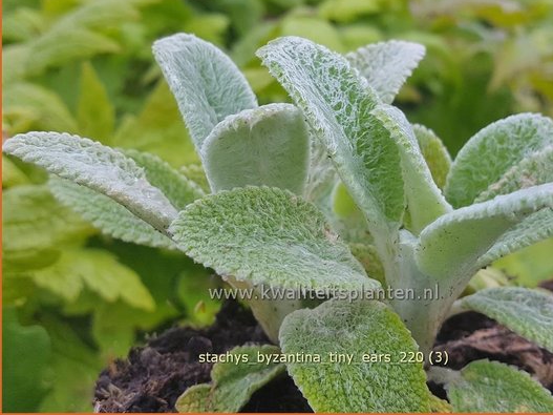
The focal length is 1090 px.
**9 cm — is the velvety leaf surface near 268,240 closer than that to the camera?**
No

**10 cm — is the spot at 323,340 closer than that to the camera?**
No

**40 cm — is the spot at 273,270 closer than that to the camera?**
Yes

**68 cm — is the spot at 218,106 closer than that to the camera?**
Yes

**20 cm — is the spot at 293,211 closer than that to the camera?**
No

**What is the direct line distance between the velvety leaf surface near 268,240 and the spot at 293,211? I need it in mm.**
Best guess: 13 mm.

